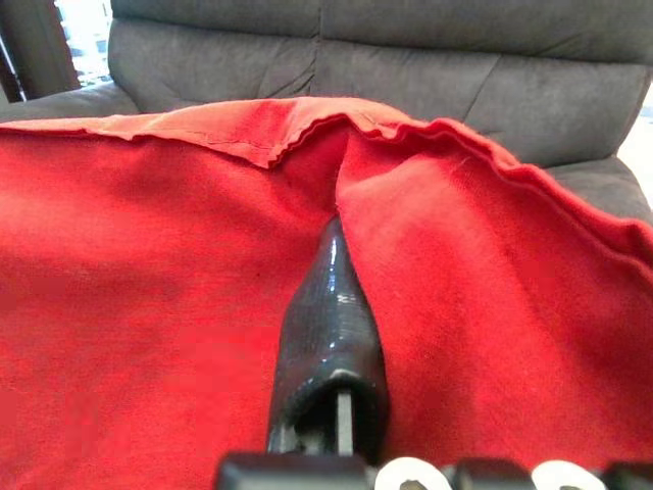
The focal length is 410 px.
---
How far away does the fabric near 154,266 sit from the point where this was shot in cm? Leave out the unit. 9.8
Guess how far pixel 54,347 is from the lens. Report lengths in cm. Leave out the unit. 9.9
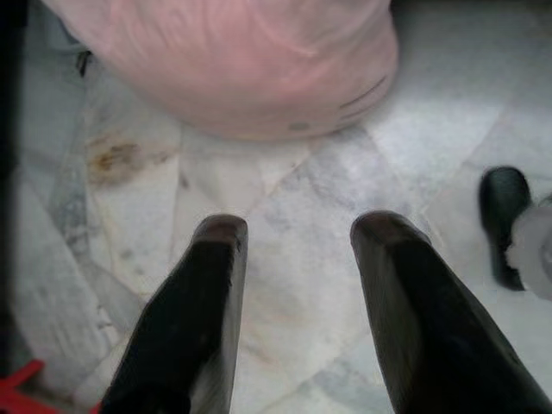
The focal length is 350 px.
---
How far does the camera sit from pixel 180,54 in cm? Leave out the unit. 40.2
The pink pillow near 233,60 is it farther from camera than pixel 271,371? no
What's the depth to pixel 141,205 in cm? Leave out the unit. 78.8
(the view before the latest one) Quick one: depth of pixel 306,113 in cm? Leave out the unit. 9.0
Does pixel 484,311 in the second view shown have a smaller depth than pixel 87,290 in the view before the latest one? yes
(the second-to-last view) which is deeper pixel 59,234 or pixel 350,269 pixel 59,234
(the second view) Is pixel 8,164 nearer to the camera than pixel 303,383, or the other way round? pixel 303,383
